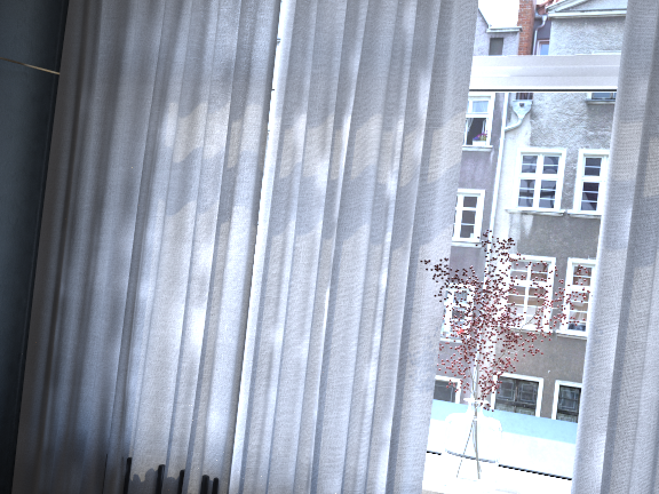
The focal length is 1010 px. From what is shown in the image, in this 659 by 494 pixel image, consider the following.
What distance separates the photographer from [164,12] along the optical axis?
3.63m

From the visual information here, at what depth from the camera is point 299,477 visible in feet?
10.5

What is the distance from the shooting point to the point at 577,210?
3324 millimetres

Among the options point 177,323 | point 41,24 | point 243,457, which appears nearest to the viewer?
point 243,457

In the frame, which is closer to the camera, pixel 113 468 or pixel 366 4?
pixel 366 4

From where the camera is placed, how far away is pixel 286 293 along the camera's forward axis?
332 centimetres

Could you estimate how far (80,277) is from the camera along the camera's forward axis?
3683mm

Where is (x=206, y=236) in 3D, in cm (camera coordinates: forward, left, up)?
(349, 43, 4)

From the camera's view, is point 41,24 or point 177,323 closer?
point 177,323

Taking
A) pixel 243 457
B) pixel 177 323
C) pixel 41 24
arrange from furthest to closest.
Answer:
pixel 41 24, pixel 177 323, pixel 243 457

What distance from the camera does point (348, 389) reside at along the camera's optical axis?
10.5 ft

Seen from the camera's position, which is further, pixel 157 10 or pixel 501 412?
pixel 157 10

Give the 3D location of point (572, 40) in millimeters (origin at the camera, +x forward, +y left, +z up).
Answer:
(3382, -783, 668)

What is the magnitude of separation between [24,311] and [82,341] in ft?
1.53

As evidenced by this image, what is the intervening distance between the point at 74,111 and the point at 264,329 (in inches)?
46.7

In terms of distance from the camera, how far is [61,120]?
12.4 ft

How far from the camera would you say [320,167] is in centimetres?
329

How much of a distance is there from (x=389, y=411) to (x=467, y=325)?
0.36 meters

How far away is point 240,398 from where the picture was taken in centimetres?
334

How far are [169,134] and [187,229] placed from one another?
0.36 metres

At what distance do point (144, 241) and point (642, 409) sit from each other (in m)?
1.77

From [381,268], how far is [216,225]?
62 centimetres

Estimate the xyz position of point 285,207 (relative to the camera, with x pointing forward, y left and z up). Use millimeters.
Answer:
(3306, 145, 128)
